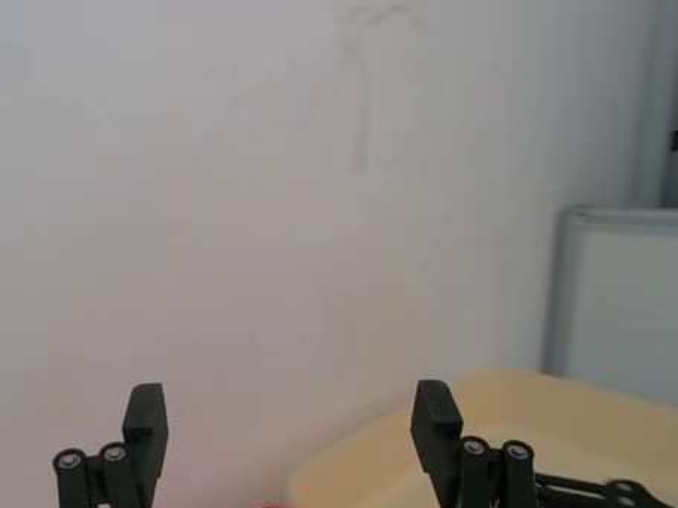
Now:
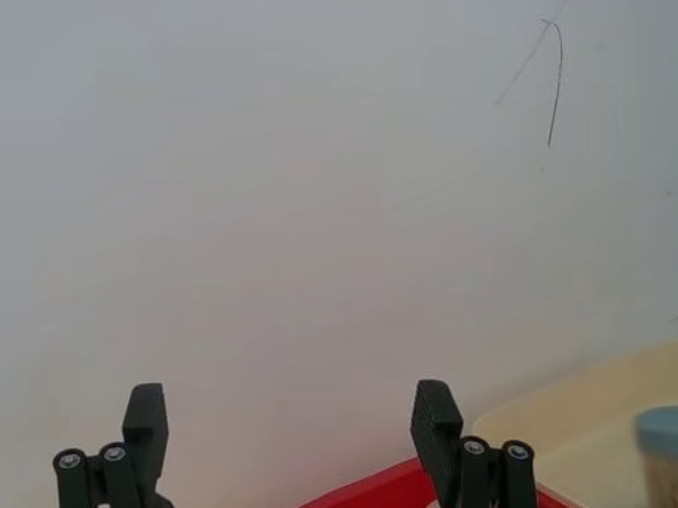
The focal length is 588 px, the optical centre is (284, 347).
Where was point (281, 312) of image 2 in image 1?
out of view
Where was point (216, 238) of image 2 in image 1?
out of view
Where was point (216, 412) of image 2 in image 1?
out of view
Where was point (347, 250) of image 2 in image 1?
[79, 297]
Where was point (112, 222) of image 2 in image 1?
out of view
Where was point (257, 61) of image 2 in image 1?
out of view
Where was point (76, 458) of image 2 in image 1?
on the gripper
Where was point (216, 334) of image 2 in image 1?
out of view
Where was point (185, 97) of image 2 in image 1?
out of view
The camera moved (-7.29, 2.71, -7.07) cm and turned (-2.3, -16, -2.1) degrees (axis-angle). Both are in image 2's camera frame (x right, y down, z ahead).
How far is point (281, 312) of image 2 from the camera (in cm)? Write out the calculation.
Same point in image 1: out of view, so can't triangulate
Depth ~ 46.1 cm
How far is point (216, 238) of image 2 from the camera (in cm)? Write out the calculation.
Same point in image 1: out of view, so can't triangulate
Depth ~ 41.5 cm
